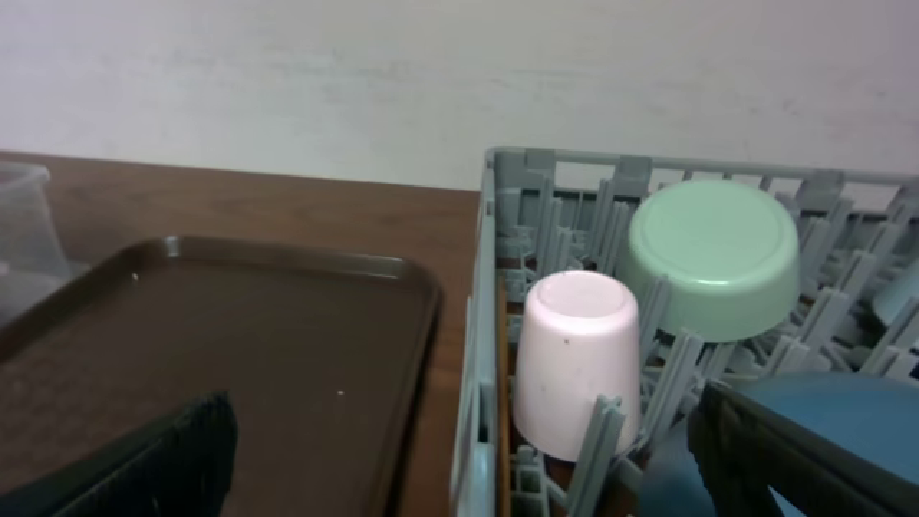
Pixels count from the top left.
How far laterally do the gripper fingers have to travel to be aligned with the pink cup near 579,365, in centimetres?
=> 6 right
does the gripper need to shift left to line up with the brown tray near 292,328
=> Yep.
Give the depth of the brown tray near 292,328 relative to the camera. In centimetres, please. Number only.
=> 37
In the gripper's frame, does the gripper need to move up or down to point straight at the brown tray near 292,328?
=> down
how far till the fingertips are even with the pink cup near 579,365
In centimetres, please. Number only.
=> 11
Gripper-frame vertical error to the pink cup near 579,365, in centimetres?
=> 7 down
